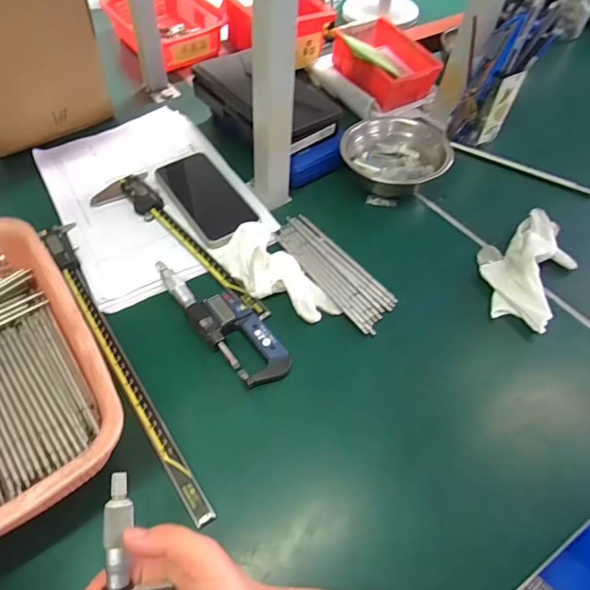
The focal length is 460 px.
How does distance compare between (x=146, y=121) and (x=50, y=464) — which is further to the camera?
(x=146, y=121)

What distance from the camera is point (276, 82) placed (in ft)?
1.478

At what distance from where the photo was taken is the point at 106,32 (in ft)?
2.515

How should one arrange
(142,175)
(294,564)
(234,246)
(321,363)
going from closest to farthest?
(294,564), (321,363), (234,246), (142,175)

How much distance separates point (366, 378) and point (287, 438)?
0.102m

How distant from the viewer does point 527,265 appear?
1.586 feet

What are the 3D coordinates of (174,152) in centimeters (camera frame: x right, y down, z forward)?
(-16.2, -18.8, 61.4)

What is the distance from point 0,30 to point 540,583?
3.854ft

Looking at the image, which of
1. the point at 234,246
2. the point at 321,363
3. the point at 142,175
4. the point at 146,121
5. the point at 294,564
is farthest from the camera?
the point at 146,121

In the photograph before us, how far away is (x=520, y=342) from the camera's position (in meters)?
0.472

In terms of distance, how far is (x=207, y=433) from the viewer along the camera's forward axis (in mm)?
387

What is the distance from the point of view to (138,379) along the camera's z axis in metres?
0.413

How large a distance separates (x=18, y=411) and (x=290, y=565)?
0.871ft

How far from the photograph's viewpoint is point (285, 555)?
1.088ft

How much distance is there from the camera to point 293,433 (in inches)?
15.86

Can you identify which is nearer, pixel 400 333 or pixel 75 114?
pixel 400 333

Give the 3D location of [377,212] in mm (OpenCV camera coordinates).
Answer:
(99, -99, 579)

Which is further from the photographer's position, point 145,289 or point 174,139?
point 174,139

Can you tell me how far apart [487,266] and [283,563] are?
357 mm

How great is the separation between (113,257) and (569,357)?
48.4cm

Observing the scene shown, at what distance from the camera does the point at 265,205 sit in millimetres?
561

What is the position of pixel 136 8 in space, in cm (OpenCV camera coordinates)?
(-21.1, -37.5, 61.8)

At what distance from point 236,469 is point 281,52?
1.216 ft
